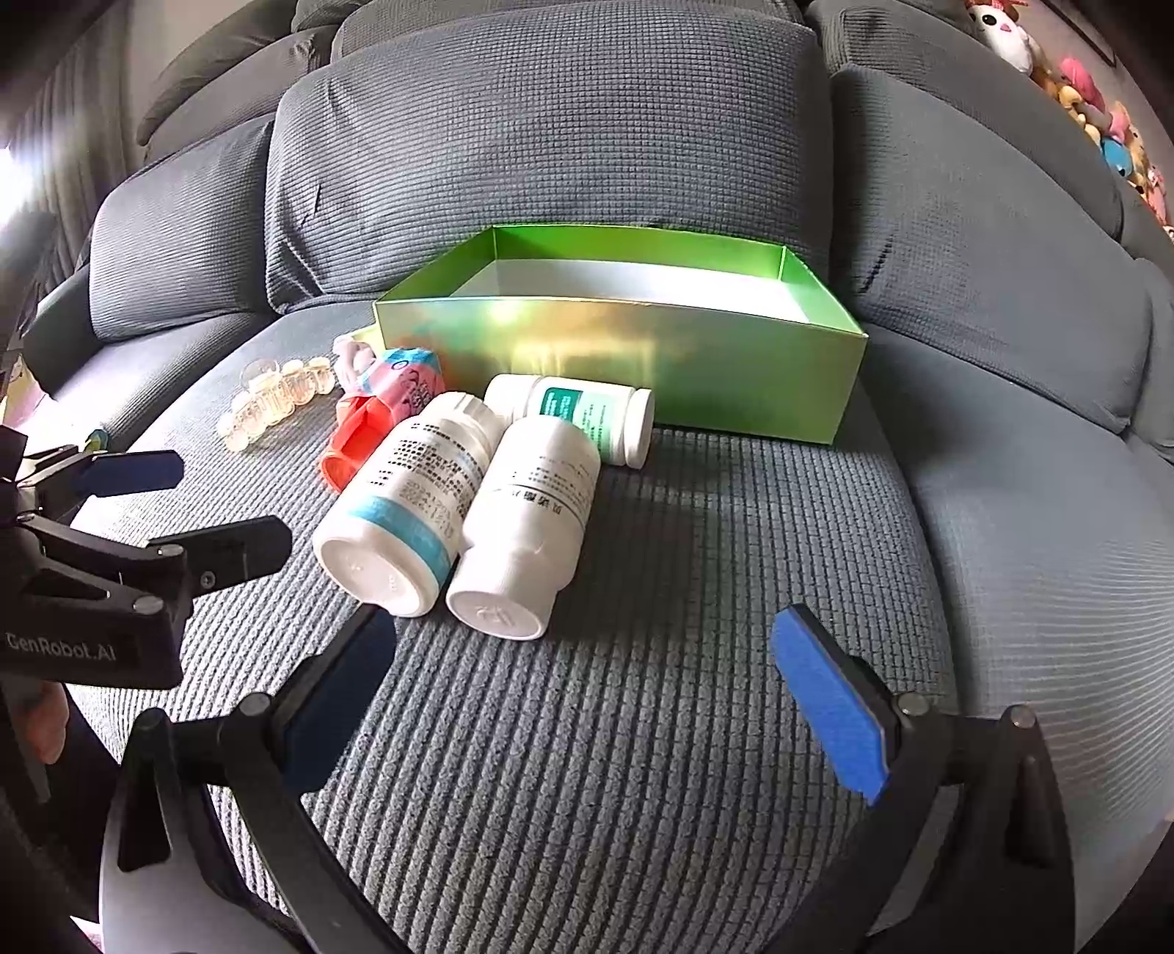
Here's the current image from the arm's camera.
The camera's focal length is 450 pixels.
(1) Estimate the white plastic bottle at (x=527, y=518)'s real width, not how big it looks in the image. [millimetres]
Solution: The breadth of the white plastic bottle at (x=527, y=518) is about 45 mm.
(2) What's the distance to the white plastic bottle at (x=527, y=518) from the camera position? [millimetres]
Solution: The z-distance from the camera to the white plastic bottle at (x=527, y=518) is 164 mm.
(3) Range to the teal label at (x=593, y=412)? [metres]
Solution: The teal label at (x=593, y=412) is at a depth of 0.210 m.
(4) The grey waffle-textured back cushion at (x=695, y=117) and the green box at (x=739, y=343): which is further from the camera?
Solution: Seen from the camera, of the grey waffle-textured back cushion at (x=695, y=117) and the green box at (x=739, y=343) the further one is the grey waffle-textured back cushion.
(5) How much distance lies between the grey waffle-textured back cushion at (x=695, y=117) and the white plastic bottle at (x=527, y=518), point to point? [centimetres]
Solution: Measured in 3D, the distance from the grey waffle-textured back cushion at (x=695, y=117) to the white plastic bottle at (x=527, y=518) is 37.8 cm.
